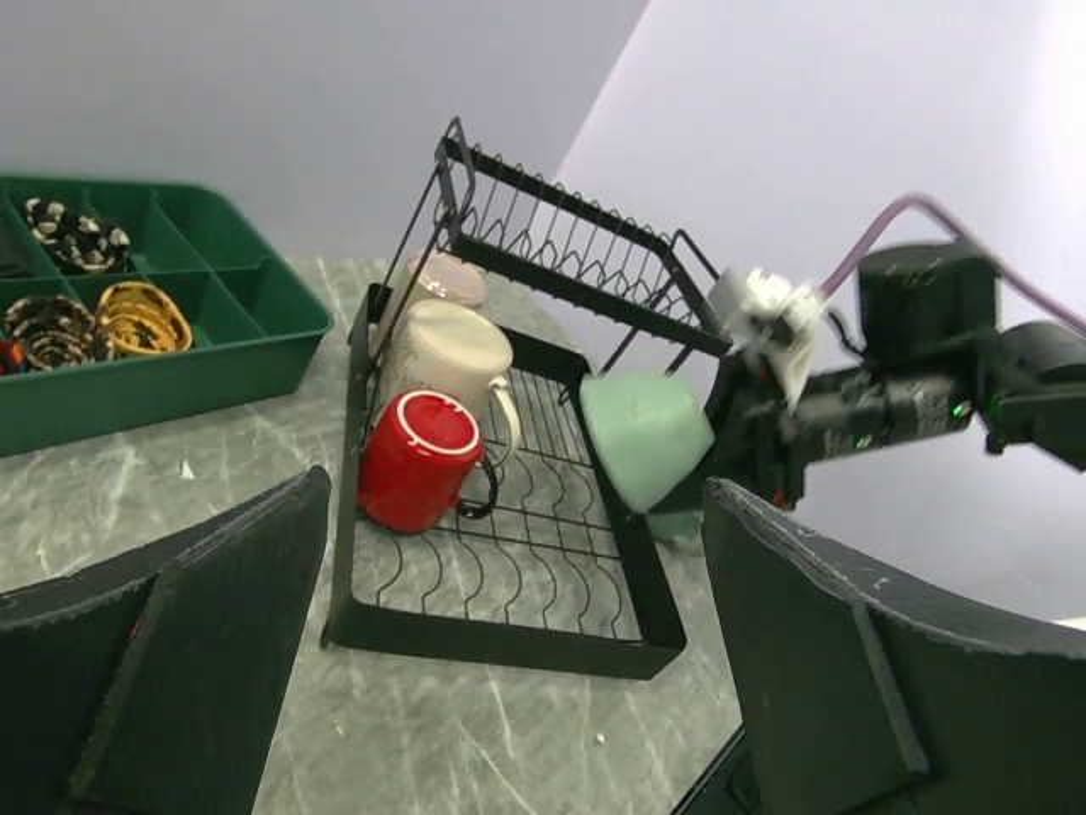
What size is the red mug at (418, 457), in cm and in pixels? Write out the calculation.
Actual size ≈ 11.3 cm
Edge pixels: (403, 392), (435, 524)
Size in pixels = √((435 - 403)² + (524 - 392)²) = 136 px
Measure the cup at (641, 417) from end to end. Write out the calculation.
Actual size ≈ 7.8 cm
Edge pixels: (619, 372), (675, 484)
Size in pixels = √((675 - 619)² + (484 - 372)²) = 125 px
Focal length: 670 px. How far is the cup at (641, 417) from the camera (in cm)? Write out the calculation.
Depth = focal length × actual size / size in pixels = 670 × 7.8 / 125 = 41.8 cm
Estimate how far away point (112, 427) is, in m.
0.502
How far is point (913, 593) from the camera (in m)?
0.083
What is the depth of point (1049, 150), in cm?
64.4
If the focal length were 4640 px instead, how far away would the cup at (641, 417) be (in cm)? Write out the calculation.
Depth = focal length × actual size / size in pixels = 4640 × 7.8 / 125 = 289.5 cm
